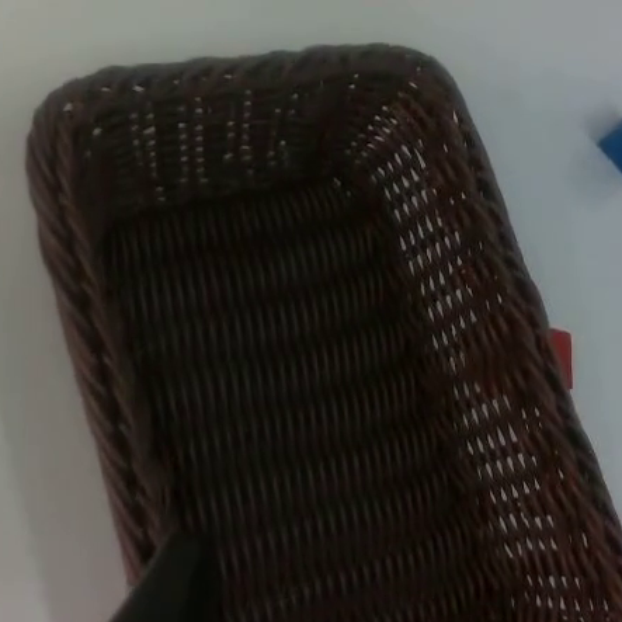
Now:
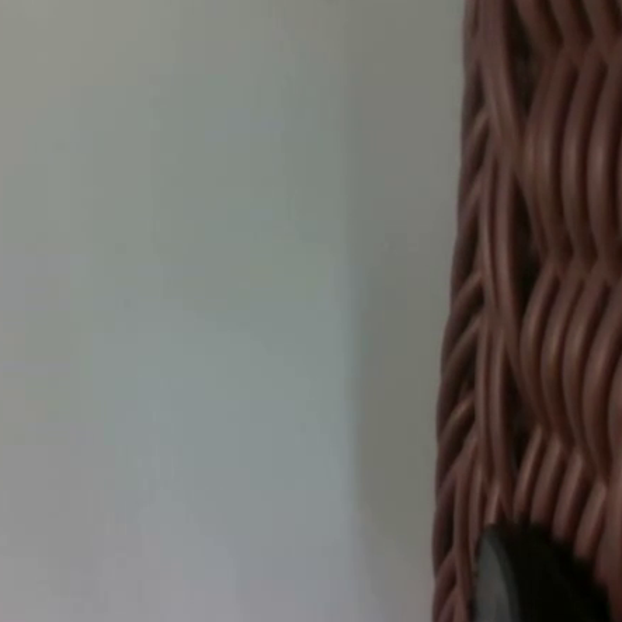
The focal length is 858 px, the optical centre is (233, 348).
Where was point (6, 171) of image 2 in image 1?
[16, 541]
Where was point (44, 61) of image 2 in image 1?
[36, 462]
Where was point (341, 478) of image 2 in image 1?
out of view
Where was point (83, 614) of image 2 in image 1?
out of view
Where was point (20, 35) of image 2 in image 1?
[19, 450]
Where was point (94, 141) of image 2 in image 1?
[76, 507]
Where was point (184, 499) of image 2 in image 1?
out of view
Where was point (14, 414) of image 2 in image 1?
out of view
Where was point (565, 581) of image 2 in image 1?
on the gripper
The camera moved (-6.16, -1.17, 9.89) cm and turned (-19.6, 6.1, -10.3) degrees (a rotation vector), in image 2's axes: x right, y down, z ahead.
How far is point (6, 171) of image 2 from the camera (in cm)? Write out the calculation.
Match in image 1: (16, 541)
Lens distortion: small
Corrected for the turn = (16, 541) rotated by (19.6, -6.1, 10.3) degrees = (-87, 195)
Parallax in x = -87 - 6 = -93 px
Pixels from centre = -87 - 233 = -320 px
Depth = (focal length × move right - pixels from centre × move ahead) / parallax = (858 × (-6.16) - (-320) × 9.89) / (-93) = (-5285.28 - (-3164.8)) / (-93) = -2120.48 / (-93) = 22.8 cm
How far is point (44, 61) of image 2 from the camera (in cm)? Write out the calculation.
Match in image 1: (36, 462)
Lens distortion: small
Corrected for the turn = (36, 462) rotated by (19.6, -6.1, 10.3) degrees = (-60, 117)
Parallax in x = -60 - 44 = -104 px
Pixels from centre = -60 - 233 = -293 px
Depth = (focal length × move right - pixels from centre × move ahead) / parallax = (858 × (-6.16) - (-293) × 9.89) / (-104) = (-5285.28 - (-2897.77)) / (-104) = -2387.51 / (-104) = 23.0 cm
